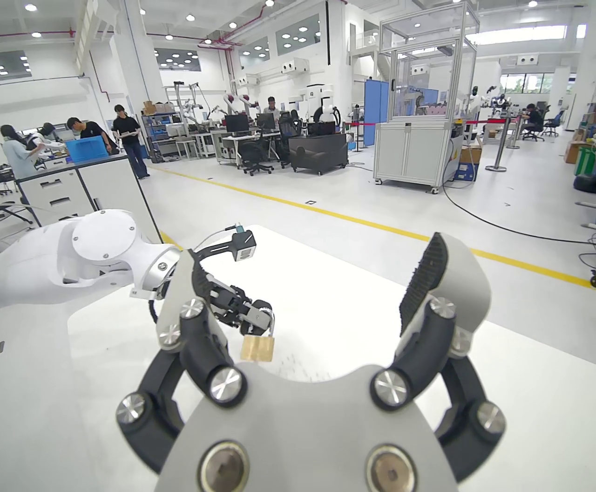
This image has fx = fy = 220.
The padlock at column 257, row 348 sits 31 centimeters from the camera.
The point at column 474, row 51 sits 246 centimeters from the camera.
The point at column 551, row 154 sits 434 centimeters from the camera.
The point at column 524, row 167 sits 371 centimeters from the camera.
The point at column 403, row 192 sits 313 centimeters from the camera.
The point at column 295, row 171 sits 479 centimeters from the camera.
